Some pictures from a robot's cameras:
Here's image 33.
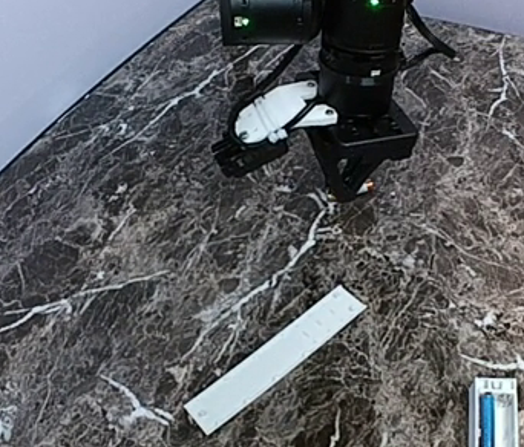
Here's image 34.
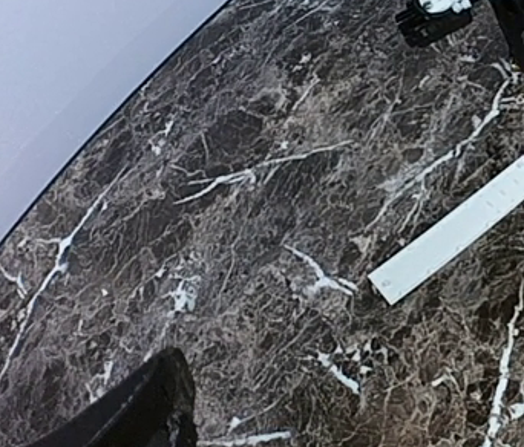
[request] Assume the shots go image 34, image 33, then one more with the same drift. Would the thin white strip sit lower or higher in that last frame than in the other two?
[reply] Lower.
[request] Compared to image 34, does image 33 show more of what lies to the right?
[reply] Yes.
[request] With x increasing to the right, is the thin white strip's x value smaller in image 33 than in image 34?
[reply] Yes.
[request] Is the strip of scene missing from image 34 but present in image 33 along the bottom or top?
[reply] Top.
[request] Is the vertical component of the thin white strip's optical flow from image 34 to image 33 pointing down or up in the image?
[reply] Down.
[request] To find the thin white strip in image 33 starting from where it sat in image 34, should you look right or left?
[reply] Left.
